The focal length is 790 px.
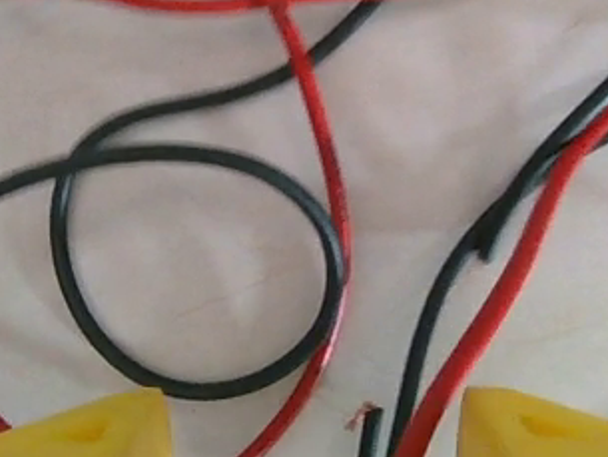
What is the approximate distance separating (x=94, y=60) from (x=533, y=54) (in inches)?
3.35

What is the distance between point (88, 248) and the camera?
0.508 ft

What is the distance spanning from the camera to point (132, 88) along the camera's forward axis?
0.502 ft

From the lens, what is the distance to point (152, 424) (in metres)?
0.088

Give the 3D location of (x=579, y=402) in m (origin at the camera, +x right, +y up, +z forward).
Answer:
(0.048, -0.030, 0.142)

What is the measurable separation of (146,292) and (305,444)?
1.62 inches

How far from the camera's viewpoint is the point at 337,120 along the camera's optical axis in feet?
0.483

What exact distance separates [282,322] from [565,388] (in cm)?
5.2

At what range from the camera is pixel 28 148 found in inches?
6.15

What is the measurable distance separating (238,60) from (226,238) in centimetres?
3.4

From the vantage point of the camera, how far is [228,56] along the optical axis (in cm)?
15.0

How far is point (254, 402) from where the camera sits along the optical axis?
151mm

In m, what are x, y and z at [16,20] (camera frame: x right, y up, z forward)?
(-0.059, 0.042, 0.156)

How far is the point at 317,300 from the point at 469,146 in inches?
1.57

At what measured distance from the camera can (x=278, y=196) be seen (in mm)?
149

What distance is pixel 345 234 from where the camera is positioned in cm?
14.5

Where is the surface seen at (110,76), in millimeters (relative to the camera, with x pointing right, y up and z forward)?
(-38, 30, 153)
